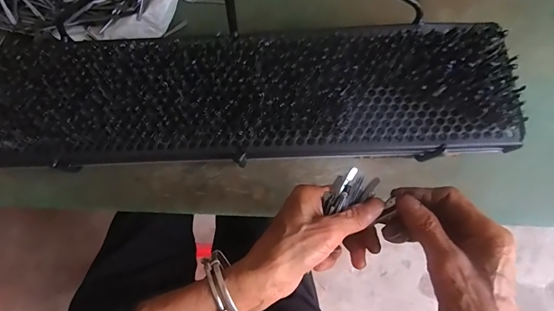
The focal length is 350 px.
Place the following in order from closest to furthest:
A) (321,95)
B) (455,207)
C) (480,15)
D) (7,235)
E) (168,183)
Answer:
(455,207) → (321,95) → (168,183) → (480,15) → (7,235)

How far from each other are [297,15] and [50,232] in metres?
0.993

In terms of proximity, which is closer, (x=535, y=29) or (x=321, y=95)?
(x=321, y=95)

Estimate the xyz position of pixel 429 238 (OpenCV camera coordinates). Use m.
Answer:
(0.119, 0.065, 0.287)

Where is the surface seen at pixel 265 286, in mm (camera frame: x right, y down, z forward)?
(-10, 102, 273)

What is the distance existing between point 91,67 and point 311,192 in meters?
0.283

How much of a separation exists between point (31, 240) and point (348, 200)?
3.507 ft

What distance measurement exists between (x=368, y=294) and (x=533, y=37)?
75.4 centimetres

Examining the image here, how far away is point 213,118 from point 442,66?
250 mm

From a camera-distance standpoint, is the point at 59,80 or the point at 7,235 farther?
the point at 7,235

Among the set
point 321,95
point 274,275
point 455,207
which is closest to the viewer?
point 274,275

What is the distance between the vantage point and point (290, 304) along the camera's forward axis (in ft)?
1.466

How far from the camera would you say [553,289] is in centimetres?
104.7

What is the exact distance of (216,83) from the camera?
14.70 inches

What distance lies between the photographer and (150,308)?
28.1 cm

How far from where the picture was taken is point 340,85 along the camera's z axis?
0.374 metres

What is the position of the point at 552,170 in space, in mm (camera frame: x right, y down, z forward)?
(338, 18, 460)

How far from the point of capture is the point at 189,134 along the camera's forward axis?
1.246 feet

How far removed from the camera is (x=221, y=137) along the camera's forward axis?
1.265 ft

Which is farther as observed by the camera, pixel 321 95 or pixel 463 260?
pixel 321 95

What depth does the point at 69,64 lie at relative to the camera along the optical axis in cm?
37.6

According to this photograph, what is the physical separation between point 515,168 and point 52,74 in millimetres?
567

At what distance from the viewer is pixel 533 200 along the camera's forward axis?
1.485 feet
